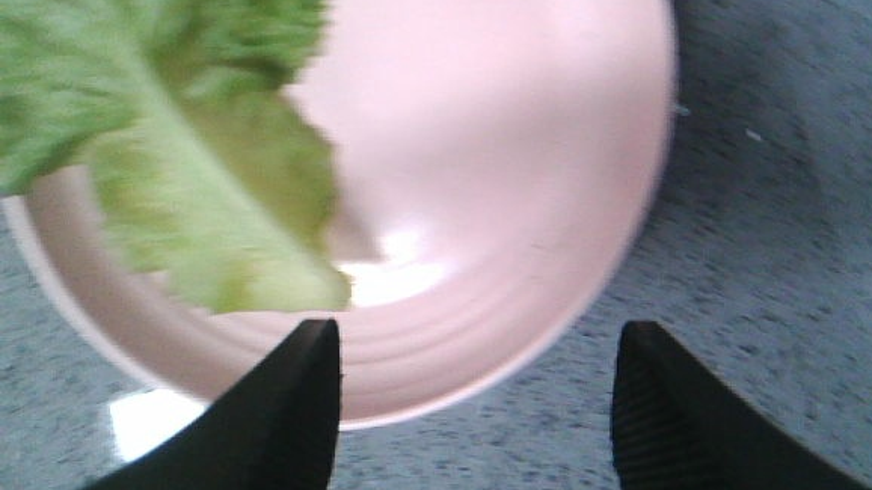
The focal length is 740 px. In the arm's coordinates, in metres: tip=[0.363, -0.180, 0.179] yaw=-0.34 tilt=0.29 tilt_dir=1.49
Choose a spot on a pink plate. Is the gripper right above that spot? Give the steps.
Pink plate: pixel (491, 83)
Spot straight below the gripper: (502, 258)
Error right in the picture ≈ -0.005 m
Error up in the picture ≈ 0.053 m
Picture right, in the arm's axes = (cos(yaw), sin(yaw)) = (cos(-0.34), sin(-0.34)) = (0.943, -0.333)
Picture up, in the arm's axes = (-sin(yaw), cos(yaw)) = (0.333, 0.943)
Move = error right × picture right + error up × picture up = -0.005 × (0.943, -0.333) + 0.053 × (0.333, 0.943) = (0.013, 0.052) m
Goal = tip + move = (0.363, -0.180) + (0.013, 0.052) = (0.376, -0.128) m
Length of the move = √(0.013² + 0.052²) = 0.054 m
Lined up (within 0.02 m)? 0.054 ≥ 0.02, so no
